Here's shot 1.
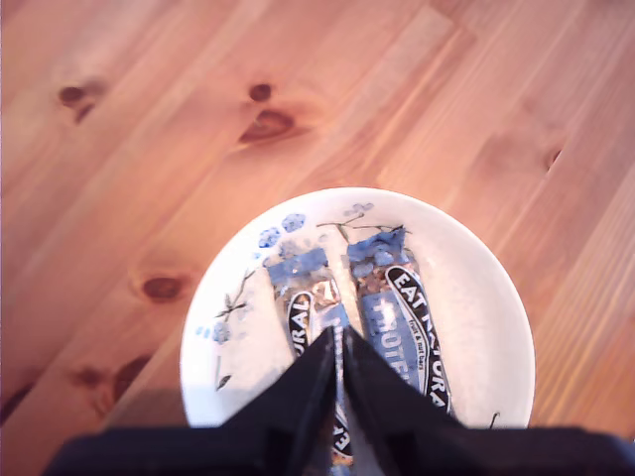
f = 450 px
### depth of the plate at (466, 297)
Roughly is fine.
The camera's distance to the plate at (466, 297) comes out to 276 mm.

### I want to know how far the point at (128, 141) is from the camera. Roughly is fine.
In camera coordinates, the point at (128, 141) has a depth of 308 mm.

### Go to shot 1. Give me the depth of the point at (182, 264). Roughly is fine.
Seen from the camera, the point at (182, 264) lies at a depth of 291 mm.

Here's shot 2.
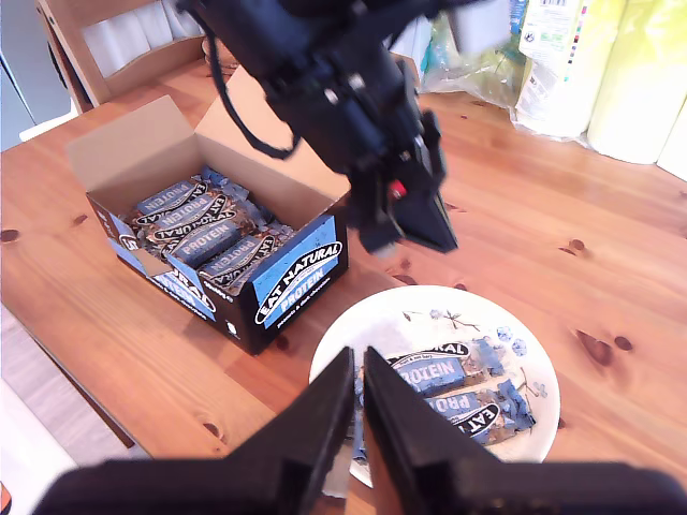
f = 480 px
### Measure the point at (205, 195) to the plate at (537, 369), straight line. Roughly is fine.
distance from the point at (205, 195) to the plate at (537, 369) is roughly 395 mm

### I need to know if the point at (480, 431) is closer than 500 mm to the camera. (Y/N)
Y.

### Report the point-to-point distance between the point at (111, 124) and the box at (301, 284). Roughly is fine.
The distance of the point at (111, 124) from the box at (301, 284) is about 277 mm.

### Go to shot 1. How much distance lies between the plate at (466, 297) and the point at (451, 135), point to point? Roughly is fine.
The segment joining the plate at (466, 297) and the point at (451, 135) has a length of 116 mm.

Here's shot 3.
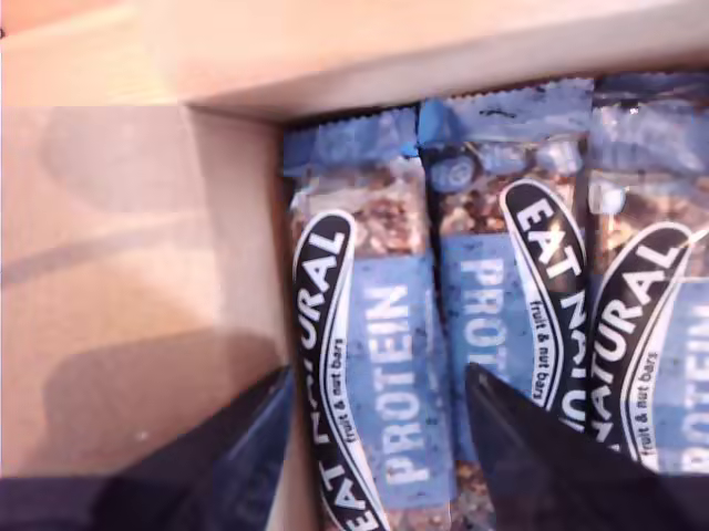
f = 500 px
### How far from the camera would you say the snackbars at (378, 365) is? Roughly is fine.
The camera sees the snackbars at (378, 365) at a depth of 135 mm.

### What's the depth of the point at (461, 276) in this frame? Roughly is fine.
Relative to the camera, the point at (461, 276) sits at a depth of 141 mm.

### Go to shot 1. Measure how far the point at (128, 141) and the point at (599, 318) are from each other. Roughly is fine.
The Euclidean distance from the point at (128, 141) to the point at (599, 318) measures 335 mm.

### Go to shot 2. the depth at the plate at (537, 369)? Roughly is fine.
The z-distance from the camera to the plate at (537, 369) is 394 mm.

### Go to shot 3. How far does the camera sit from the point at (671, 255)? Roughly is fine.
From where the picture was taken, the point at (671, 255) is about 125 mm away.

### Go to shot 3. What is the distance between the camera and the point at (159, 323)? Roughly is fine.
The scene depth at the point at (159, 323) is 110 mm.

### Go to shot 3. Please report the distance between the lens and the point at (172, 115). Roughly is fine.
The estimated depth of the point at (172, 115) from the camera is 107 mm.

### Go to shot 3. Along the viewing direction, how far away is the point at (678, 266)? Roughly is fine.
Relative to the camera, the point at (678, 266) sits at a depth of 125 mm.

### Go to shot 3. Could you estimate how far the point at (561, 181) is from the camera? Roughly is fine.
From the lens, the point at (561, 181) is about 131 mm away.

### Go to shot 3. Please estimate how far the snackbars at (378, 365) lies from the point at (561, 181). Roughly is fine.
The estimated distance from the point at (561, 181) to the snackbars at (378, 365) is 68 mm.

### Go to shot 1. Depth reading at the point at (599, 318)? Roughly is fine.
In camera coordinates, the point at (599, 318) has a depth of 293 mm.

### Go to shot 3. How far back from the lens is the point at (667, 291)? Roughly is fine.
The distance between the lens and the point at (667, 291) is 126 mm.

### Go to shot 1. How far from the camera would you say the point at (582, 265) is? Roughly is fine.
Looking through the camera, the point at (582, 265) is about 300 mm away.

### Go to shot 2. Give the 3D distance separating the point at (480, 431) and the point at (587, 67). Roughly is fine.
The Euclidean distance from the point at (480, 431) to the point at (587, 67) measures 476 mm.

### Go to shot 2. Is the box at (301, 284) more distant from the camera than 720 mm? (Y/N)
N.

